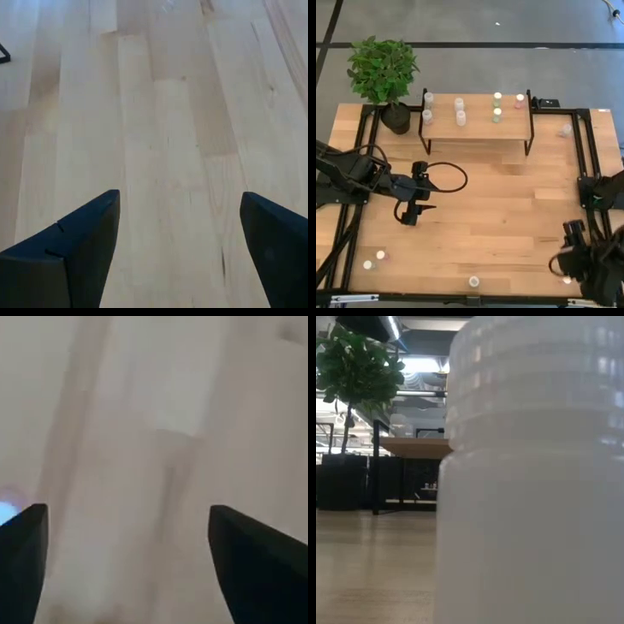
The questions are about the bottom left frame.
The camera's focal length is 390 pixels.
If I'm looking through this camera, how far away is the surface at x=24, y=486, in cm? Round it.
31 centimetres
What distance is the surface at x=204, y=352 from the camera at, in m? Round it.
0.32 metres
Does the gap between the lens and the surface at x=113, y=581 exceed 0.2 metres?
yes
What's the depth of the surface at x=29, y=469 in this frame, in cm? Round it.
31 centimetres
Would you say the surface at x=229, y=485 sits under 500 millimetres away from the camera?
yes
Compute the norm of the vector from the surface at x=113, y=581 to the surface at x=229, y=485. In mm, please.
128 millimetres
